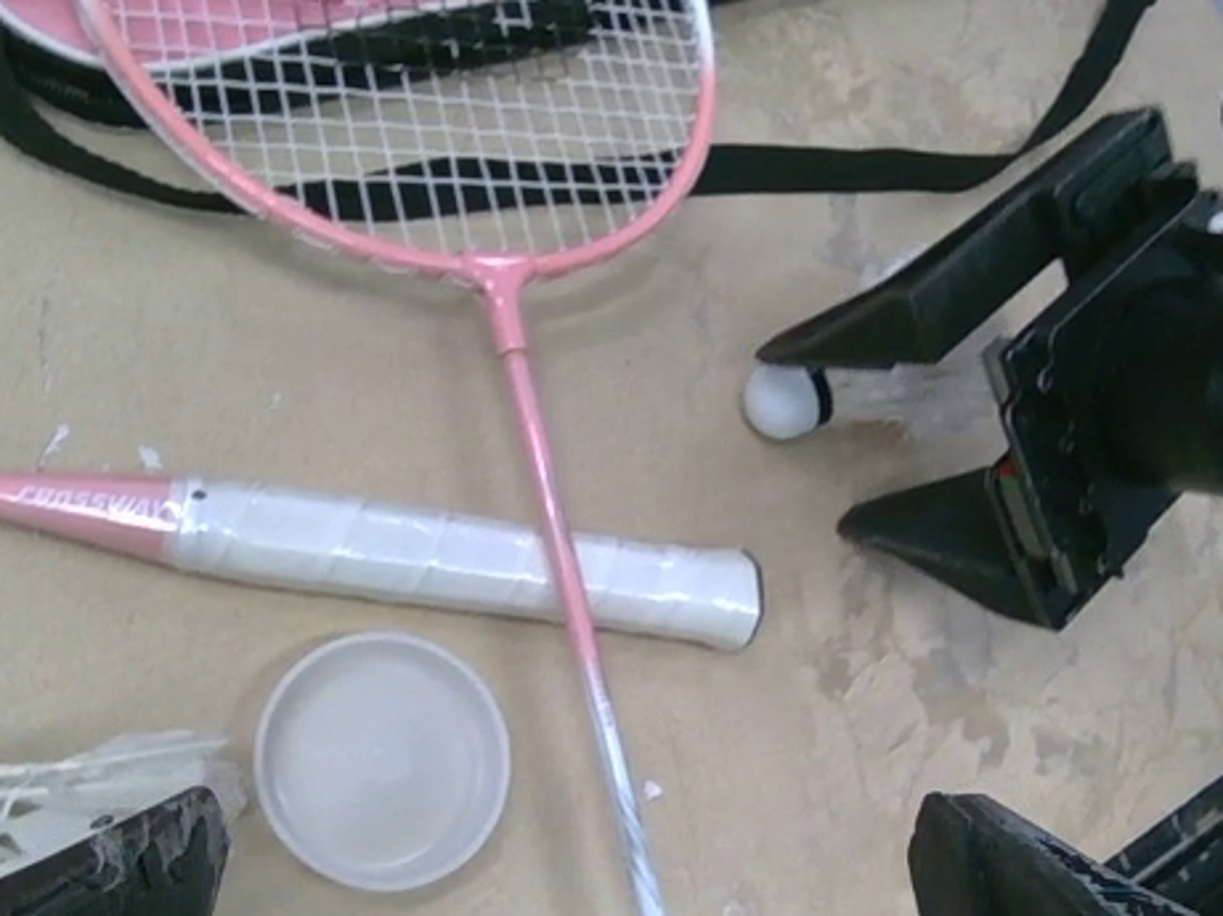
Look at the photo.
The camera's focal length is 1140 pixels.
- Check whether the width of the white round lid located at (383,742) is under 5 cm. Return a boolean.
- false
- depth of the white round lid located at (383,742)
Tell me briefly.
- About 29.9 cm.
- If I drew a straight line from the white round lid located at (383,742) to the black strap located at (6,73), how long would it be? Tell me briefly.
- Just about 19.2 cm.
